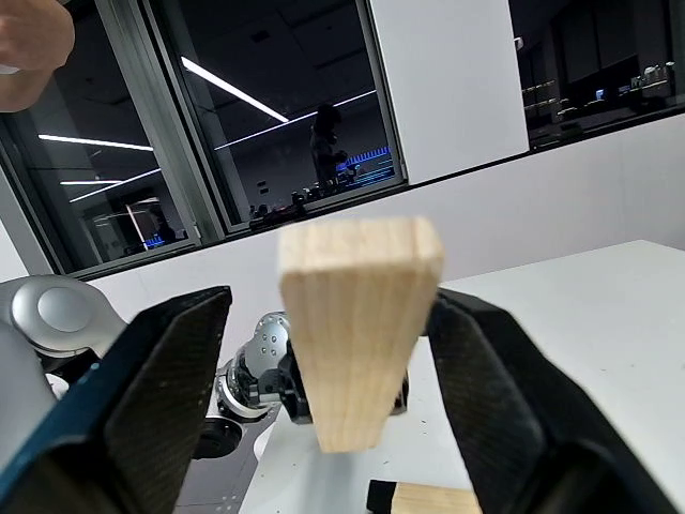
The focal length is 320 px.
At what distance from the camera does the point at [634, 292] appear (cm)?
54.6 cm.
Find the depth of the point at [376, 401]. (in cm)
12.0 cm.
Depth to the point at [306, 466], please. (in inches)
15.8 in.
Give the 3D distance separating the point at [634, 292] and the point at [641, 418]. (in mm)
310 mm.
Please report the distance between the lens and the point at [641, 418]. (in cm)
33.1 cm.
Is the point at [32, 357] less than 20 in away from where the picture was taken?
Yep.
